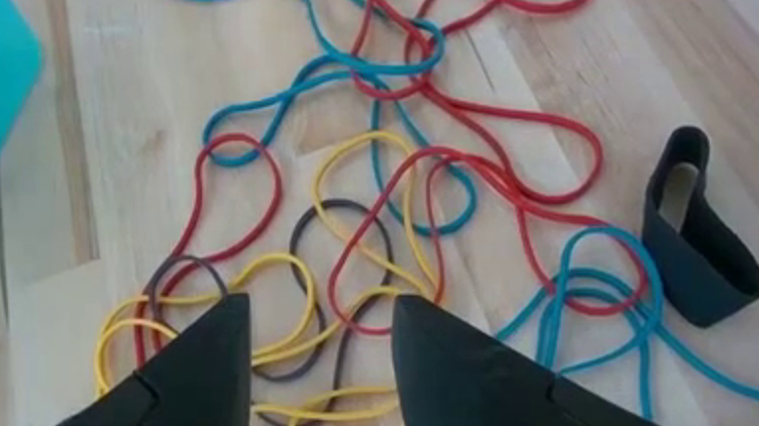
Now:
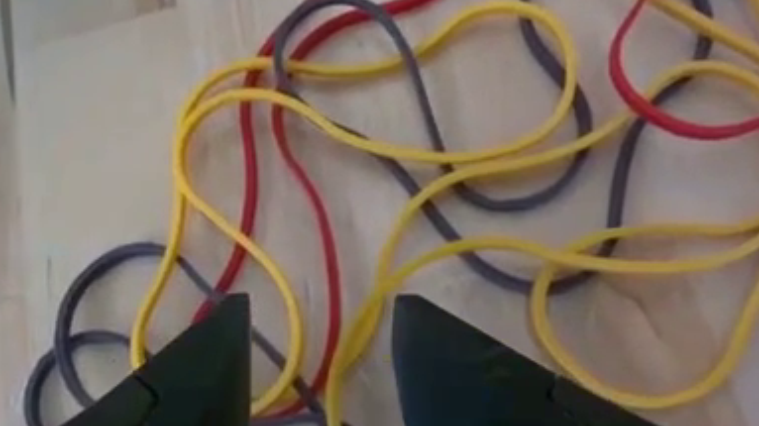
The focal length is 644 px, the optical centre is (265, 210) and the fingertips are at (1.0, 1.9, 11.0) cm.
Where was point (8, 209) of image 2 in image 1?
[7, 395]
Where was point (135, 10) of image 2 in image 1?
[76, 261]
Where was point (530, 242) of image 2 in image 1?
[282, 406]
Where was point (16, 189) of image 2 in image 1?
[11, 382]
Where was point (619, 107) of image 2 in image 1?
[335, 317]
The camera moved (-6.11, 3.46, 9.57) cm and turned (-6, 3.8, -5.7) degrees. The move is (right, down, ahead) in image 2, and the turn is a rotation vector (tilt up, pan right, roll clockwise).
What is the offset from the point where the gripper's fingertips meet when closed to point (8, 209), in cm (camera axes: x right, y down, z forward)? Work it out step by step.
Same point in image 1: (7, 395)
Lens distortion: small
Corrected for the turn = (7, 395) rotated by (6, -3.8, 5.7) degrees = (-52, 300)
Shift in y = 300 − 209 = 91 px
Pixels from centre = 300 − 210 = 90 px
Depth = (focal length × move down − pixels from centre × move ahead) / shift = (644 × 3.46 − 90 × 9.57) / 91 = (2228.24 − 861.3) / 91 = 1366.94 / 91 = 15.0 cm
Right of the camera = (x − centre x) × depth / focal length = (8 − 265) × 15.0 / 644 = -6.0 cm
Down from the camera = (y − centre y) × depth / focal length = (209 − 210) × 15.0 / 644 = 0.0 cm
Offset = (right, down, depth) − fingertips = (-6.0, 0.0, 15.0) − (1.0, 1.9, 11.0) = (-7.0, -1.9, 4.0) cm
If I closed now, would that point be between the fingertips? no
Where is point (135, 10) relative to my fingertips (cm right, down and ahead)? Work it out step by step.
Same point in image 1: (76, 261)
Lens distortion: small
Corrected for the turn = (76, 261) rotated by (6, -3.8, 5.7) degrees = (28, 172)
Shift in y = 172 − 10 = 162 px
Pixels from centre = 172 − 210 = -38 px
Depth = (focal length × move down − pixels from centre × move ahead) / shift = (644 × 3.46 − (-38) × 9.57) / 162 = (2228.24 − (-363.66)) / 162 = 2591.9 / 162 = 16.0 cm
Right of the camera = (x − centre x) × depth / focal length = (135 − 265) × 16.0 / 644 = -3.2 cm
Down from the camera = (y − centre y) × depth / focal length = (10 − 210) × 16.0 / 644 = -5.0 cm
Offset = (right, down, depth) − fingertips = (-3.2, -5.0, 16.0) − (1.0, 1.9, 11.0) = (-4.2, -6.9, 5.0) cm
If I closed now, would that point be between the fingertips? no
